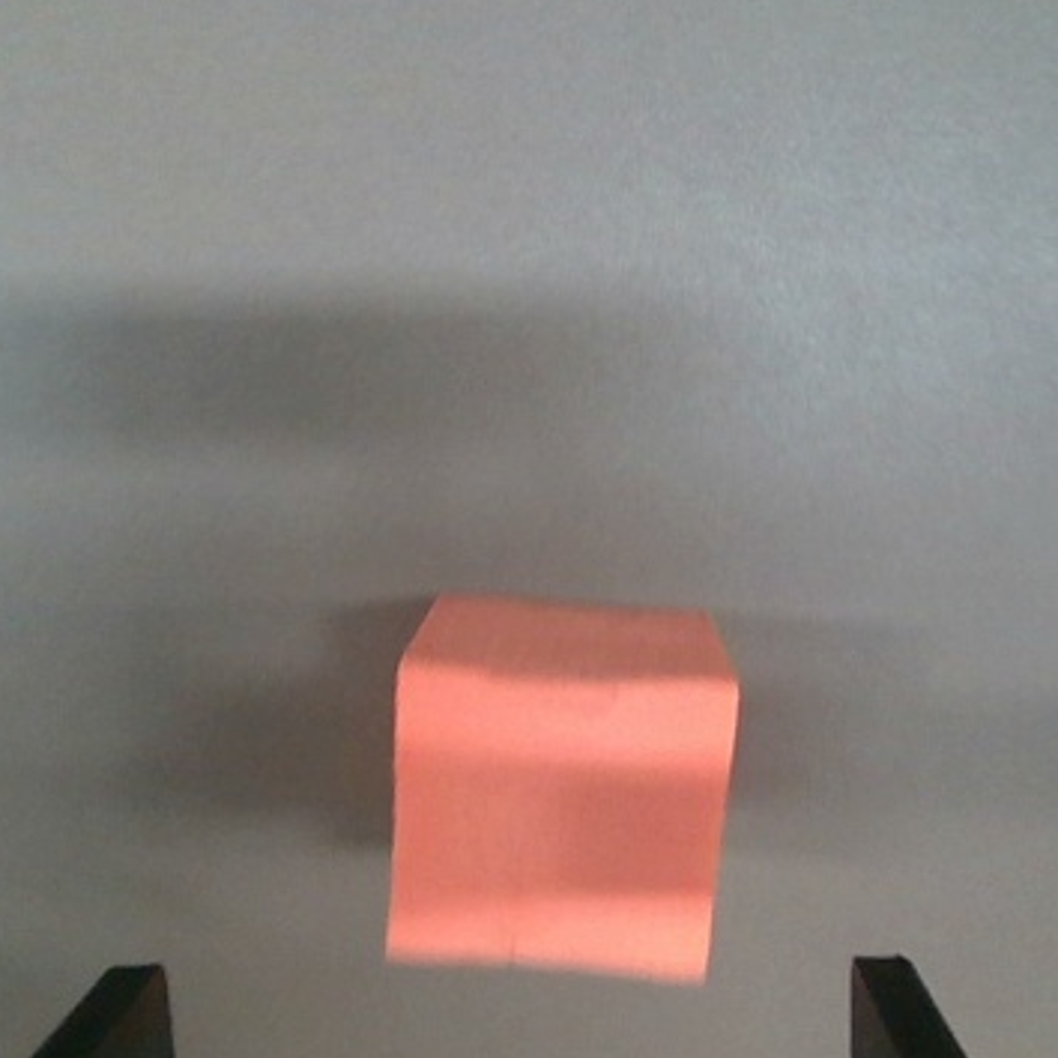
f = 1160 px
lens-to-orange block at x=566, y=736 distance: 8.7 in
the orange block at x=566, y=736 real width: 2.5 in
